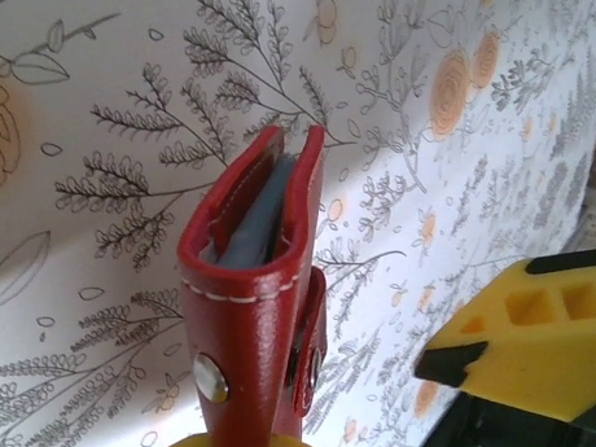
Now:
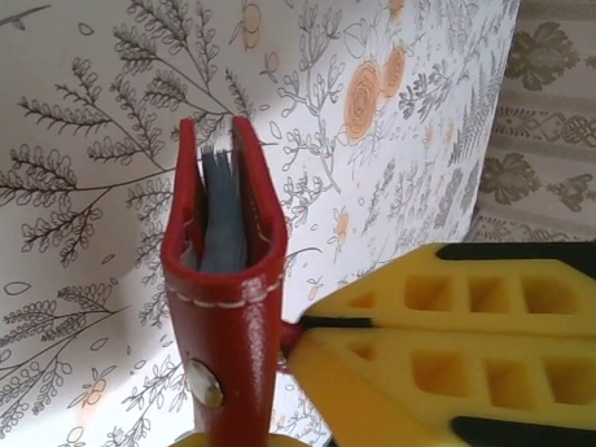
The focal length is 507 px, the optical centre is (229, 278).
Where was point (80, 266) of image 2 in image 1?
[153, 271]
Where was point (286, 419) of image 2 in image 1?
[369, 430]
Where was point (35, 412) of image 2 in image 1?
[110, 416]
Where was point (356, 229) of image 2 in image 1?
[444, 231]
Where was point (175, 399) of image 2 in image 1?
hidden
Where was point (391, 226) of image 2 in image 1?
[484, 226]
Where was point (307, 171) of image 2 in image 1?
[389, 170]
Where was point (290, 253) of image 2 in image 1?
[371, 256]
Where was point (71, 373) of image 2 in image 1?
[145, 378]
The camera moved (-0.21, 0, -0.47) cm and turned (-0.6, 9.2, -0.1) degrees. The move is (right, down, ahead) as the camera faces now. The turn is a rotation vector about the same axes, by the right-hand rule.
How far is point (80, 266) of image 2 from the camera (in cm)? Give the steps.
Same point in image 1: (153, 271)
Lens distortion: small
Without the rotation = (153, 271) rotated by (0.6, -9.2, 0.1) degrees = (67, 265)
Disparity in x = 67 - 80 = -13 px
Pixels from centre = 67 - 229 = -162 px
Depth = (focal length * move right - pixels from centre * move ahead) / disparity = (507 * (-0.21) - (-162) * (-0.47)) / (-13) = (-106.47 - 76.14) / (-13) = -182.61 / (-13) = 14.0 cm
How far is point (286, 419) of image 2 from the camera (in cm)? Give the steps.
Same point in image 1: (369, 430)
Lens distortion: small
Without the rotation = (369, 430) rotated by (0.6, -9.2, 0.1) degrees = (284, 420)
Disparity in x = 284 - 286 = -2 px, too small to triangulate
Depth by eye ≈ 30.8 cm
